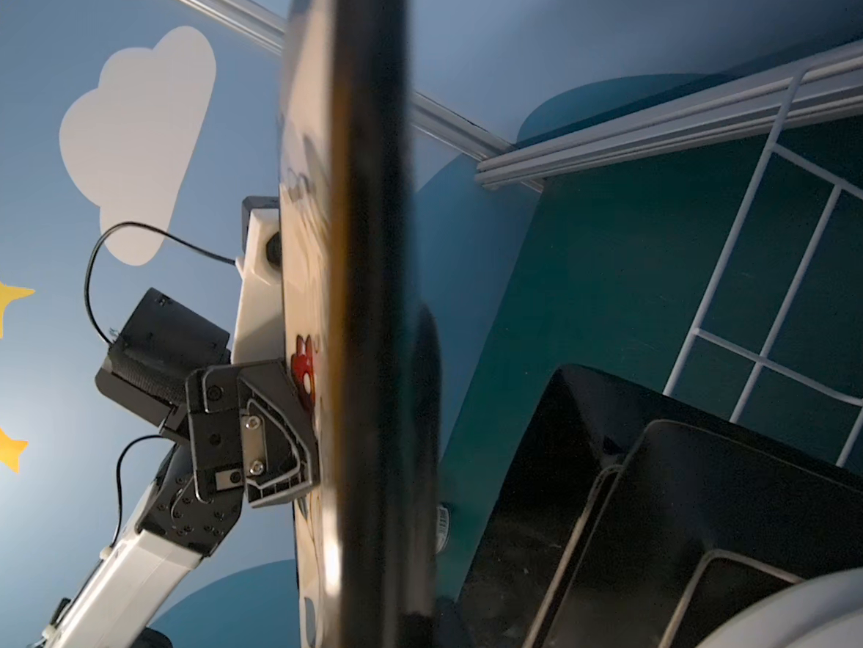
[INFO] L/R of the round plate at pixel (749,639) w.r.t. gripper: Right.
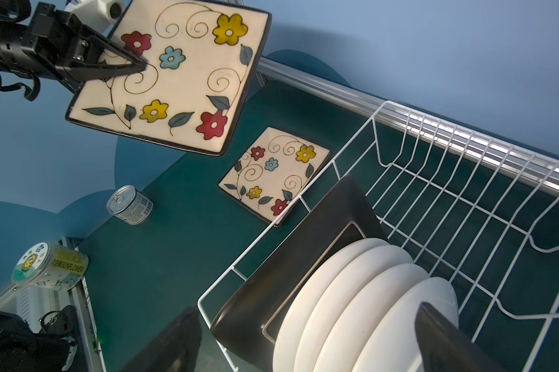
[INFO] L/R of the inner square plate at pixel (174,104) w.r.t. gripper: Left.
